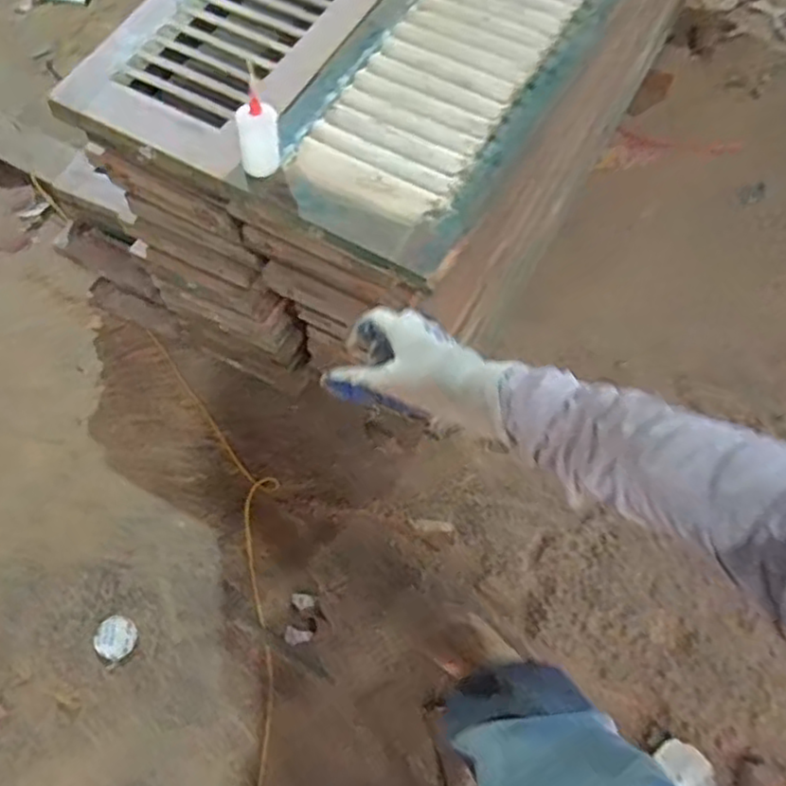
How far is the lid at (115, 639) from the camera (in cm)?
145.8
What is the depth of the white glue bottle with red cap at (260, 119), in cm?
94.2
